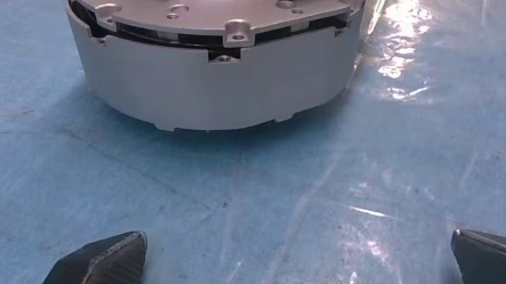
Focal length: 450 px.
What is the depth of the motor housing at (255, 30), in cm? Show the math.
True span ≈ 8.0 cm
Edge pixels: (72, 30), (359, 30)
Span in the image = 359 - 72 = 287 px
Distance from the camera = focal length * true span / span in the image = 450 * 8.0 / 287 = 12.5 cm
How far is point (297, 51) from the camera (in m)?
0.12
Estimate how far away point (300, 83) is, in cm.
12.6
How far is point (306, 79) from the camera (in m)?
0.13
